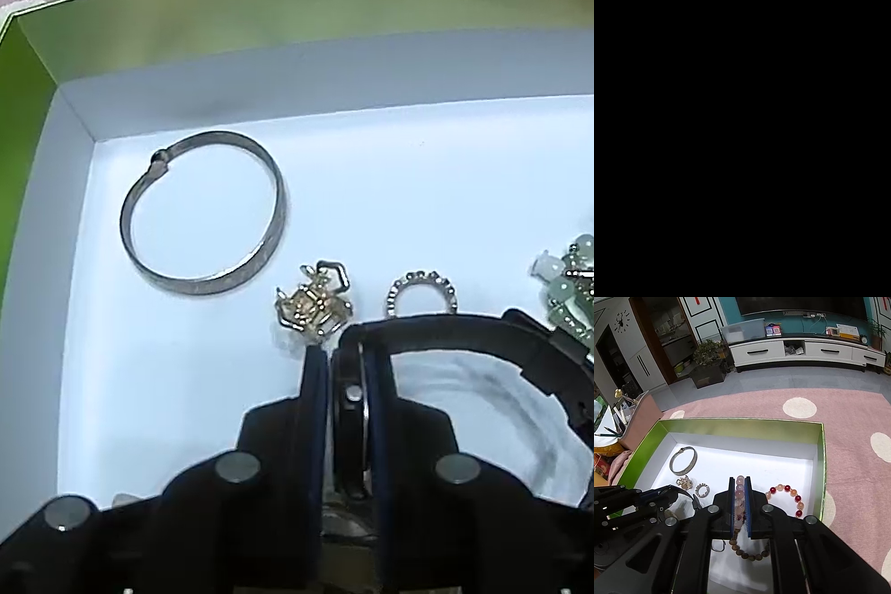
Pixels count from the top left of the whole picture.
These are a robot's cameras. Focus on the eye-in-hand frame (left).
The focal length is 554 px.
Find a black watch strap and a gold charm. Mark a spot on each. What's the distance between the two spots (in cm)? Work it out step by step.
Black watch strap: at (532, 361), depth ~ 12.8 cm
Gold charm: at (313, 308), depth ~ 15.2 cm
Offset in the image plane ~ 5.6 cm
Depth offset = 15.2 - 12.8 = 2.4 cm
Straight-line distance = sqrt(offset in the image plane**2 + depth offset**2) = sqrt(5.6**2 + 2.4**2) = 6.1 cm
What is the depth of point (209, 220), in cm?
18.5
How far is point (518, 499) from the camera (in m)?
0.070
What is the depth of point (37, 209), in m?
0.159
